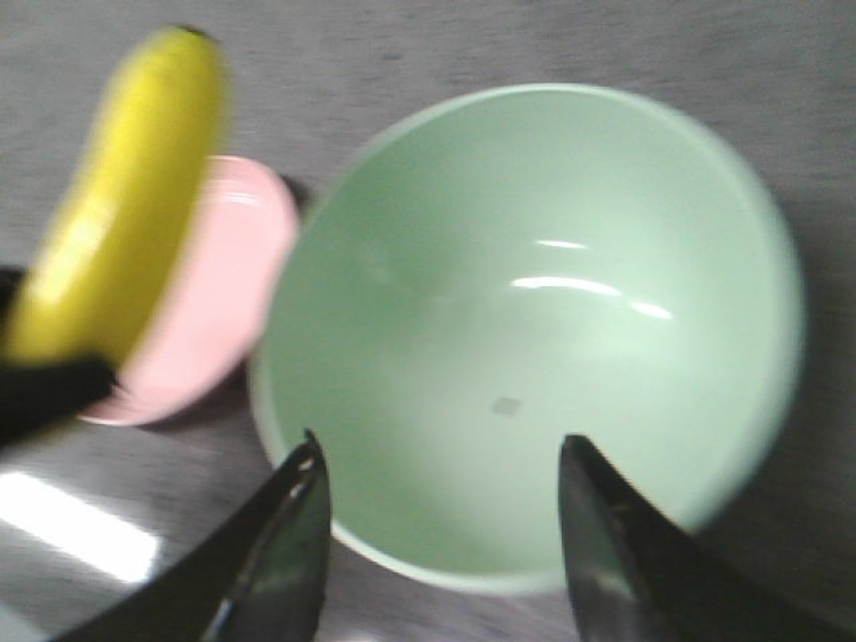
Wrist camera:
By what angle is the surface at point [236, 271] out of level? 3 deg.
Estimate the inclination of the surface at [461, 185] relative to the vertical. 18 deg.
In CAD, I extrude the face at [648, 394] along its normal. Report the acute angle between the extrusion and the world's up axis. 21 deg.
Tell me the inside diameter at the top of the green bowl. 18.7 centimetres.
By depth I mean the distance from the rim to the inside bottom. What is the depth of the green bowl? 8.4 centimetres.
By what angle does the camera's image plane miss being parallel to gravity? 52 deg.
